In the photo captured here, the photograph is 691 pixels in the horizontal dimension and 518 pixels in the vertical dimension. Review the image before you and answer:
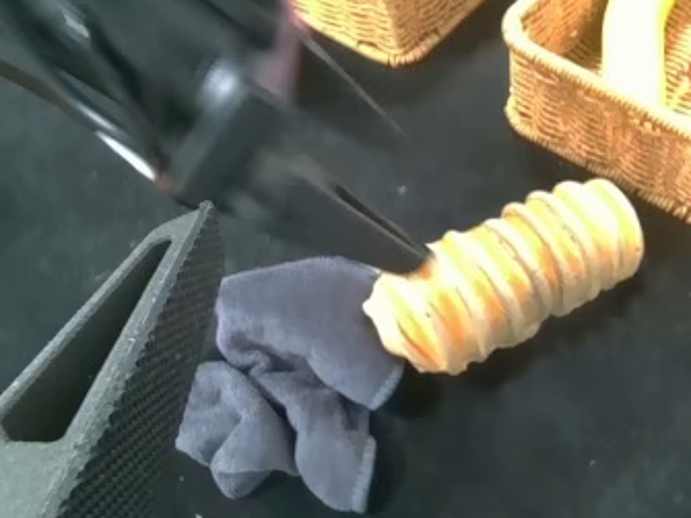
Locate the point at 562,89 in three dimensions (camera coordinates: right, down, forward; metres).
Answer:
(0.113, -0.088, 0.340)

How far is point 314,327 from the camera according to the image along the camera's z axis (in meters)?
0.304

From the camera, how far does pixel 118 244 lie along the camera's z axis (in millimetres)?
429

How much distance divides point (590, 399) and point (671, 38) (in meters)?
0.244

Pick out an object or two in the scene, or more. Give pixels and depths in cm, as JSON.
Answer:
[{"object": "ridged golden bread roll", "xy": [506, 275], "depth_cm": 29.3}]

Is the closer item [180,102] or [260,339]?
[180,102]

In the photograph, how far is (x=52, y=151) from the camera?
48.9 centimetres

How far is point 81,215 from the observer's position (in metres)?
0.450

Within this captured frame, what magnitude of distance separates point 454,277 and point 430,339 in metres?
0.029

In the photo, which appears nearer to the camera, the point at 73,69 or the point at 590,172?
the point at 73,69

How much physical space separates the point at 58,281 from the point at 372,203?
0.197 meters

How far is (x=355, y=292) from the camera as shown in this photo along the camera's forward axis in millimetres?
317

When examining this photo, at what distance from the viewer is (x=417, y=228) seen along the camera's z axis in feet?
1.249

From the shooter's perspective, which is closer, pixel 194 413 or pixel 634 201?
pixel 194 413

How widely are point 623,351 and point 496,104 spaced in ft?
0.586

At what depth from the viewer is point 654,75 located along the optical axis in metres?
0.352

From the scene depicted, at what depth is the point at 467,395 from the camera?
1.060ft

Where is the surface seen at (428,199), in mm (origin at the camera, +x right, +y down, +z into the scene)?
(49, -35, 390)
